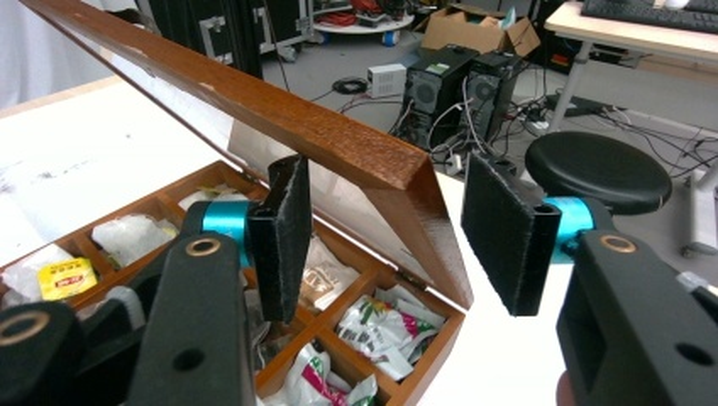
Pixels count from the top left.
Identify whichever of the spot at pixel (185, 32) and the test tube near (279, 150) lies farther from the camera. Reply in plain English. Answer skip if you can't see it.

skip

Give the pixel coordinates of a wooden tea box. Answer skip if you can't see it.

(356, 339)

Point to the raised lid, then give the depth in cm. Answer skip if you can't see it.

(339, 142), 10 cm

